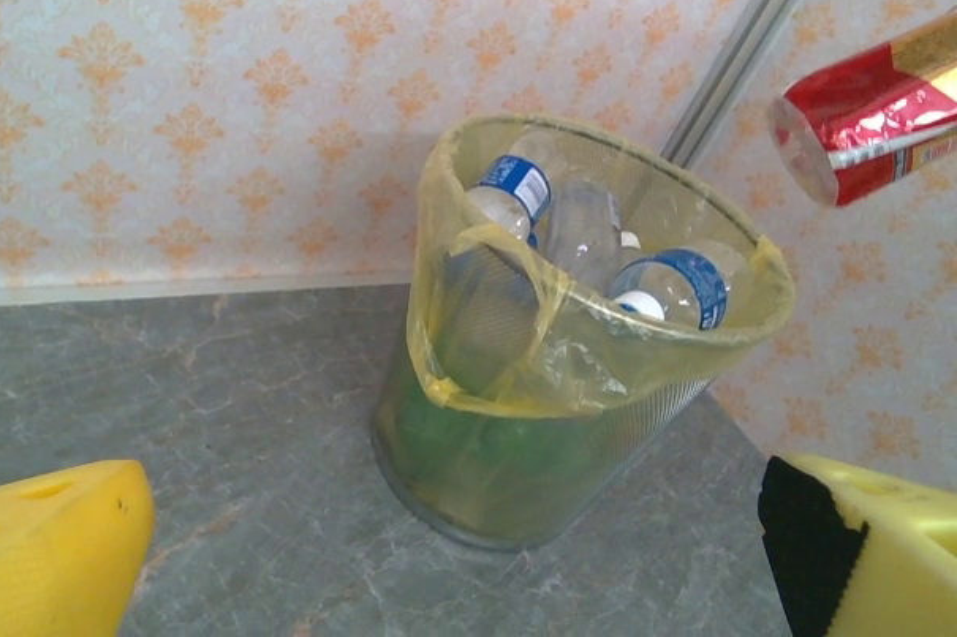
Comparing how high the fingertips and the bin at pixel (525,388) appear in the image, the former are lower.
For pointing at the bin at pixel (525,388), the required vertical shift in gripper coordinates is down.
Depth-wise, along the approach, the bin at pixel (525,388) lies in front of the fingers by 21.9 centimeters.
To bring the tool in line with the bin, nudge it right.
